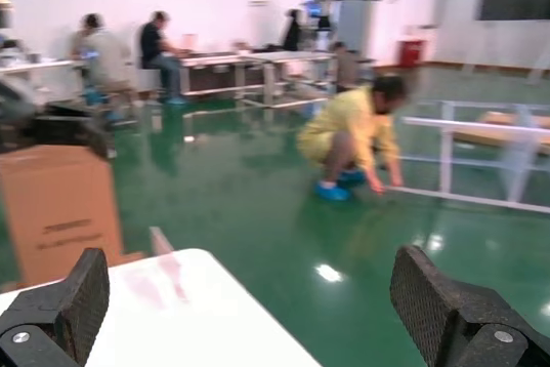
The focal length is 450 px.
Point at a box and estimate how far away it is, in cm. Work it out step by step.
Position in the image: (53, 176)
Endpoints: (8, 222), (113, 196)
Span in pixels = √((113 − 8)² + (222 − 196)²) = 108 px
Physical span ≈ 34.5 cm
Distance from the camera = focal length × physical span / span in pixels = 450 × 34.5 / 108 = 143.8 cm
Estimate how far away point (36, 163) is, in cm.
139.1
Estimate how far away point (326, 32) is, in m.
5.704
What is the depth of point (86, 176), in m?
1.471
